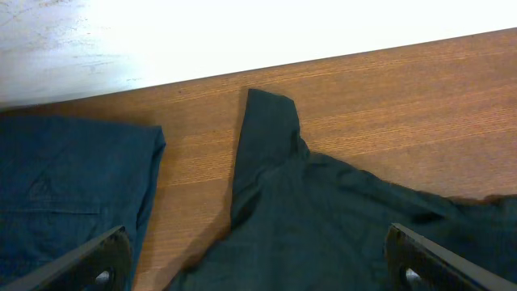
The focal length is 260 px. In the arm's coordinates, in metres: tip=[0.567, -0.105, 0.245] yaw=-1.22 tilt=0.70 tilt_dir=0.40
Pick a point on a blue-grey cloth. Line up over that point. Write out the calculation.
Blue-grey cloth: pixel (79, 164)
Spot straight below the gripper: (265, 218)
Gap right in the picture: about -0.227 m
Gap up in the picture: about 0.062 m
Picture right, in the arm's axes = (cos(yaw), sin(yaw)) = (cos(-1.22), sin(-1.22)) = (0.344, -0.939)
Picture up, in the arm's axes = (-sin(yaw), cos(yaw)) = (0.939, 0.344)
Move = gap right * picture right + gap up * picture up = -0.227 * (0.344, -0.939) + 0.062 * (0.939, 0.344) = (-0.020, 0.234) m
Target = tip + move = (0.567, -0.105) + (-0.020, 0.234) = (0.547, 0.129) m
Length of the move = sqrt((-0.020)^2 + 0.234^2) = 0.235 m
Lined up before moving (within 0.02 m)? 0.235 >= 0.02, so no
